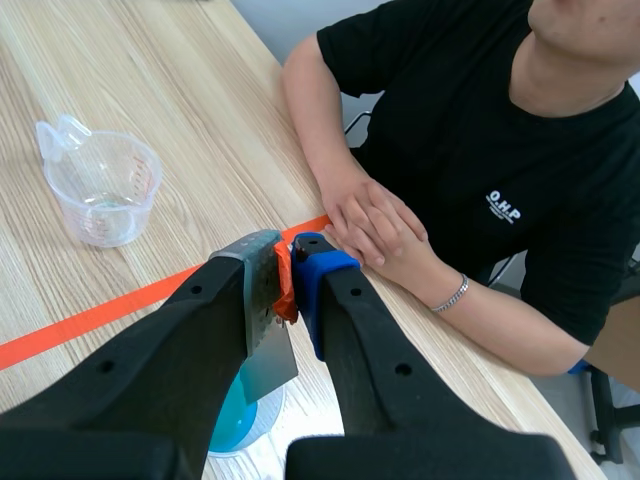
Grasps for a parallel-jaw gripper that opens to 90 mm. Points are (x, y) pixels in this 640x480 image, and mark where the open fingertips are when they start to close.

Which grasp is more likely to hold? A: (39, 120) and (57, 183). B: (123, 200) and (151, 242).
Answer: B

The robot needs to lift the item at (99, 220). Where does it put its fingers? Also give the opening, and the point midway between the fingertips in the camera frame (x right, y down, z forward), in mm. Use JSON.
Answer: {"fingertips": [[105, 204], [113, 250]], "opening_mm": 50, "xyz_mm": [-195, -10, 349]}

